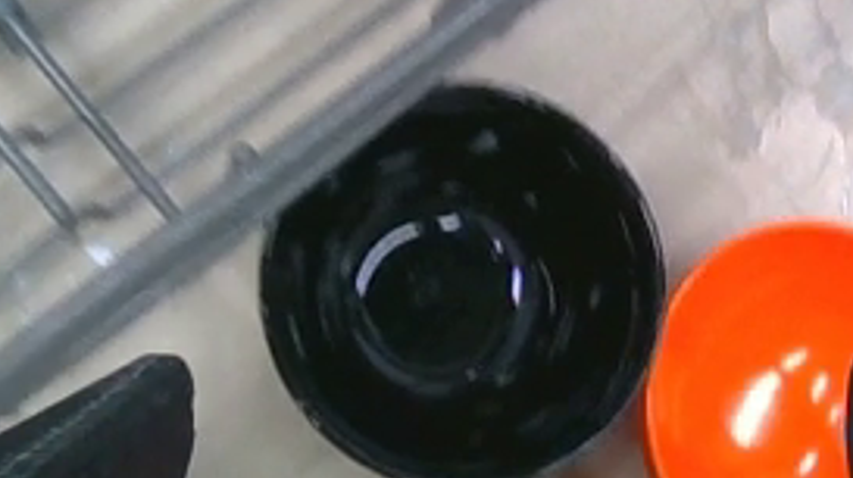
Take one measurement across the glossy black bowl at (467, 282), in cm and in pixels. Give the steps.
Real size ≈ 11.1 cm
Edges: (316, 426), (625, 173)
Apparent size = √((625 − 316)² + (426 − 173)²) = 399 px
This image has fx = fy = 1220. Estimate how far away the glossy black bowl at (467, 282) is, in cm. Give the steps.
Distance from the camera = focal length × real size ÷ apparent size = 1220 × 11.1 ÷ 399 = 33.9 cm
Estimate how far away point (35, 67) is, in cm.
36.2
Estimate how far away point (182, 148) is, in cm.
37.0
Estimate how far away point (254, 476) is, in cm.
35.5
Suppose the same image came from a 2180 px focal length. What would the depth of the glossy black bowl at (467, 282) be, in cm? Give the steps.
Distance from the camera = focal length × real size ÷ apparent size = 2180 × 11.1 ÷ 399 = 60.6 cm
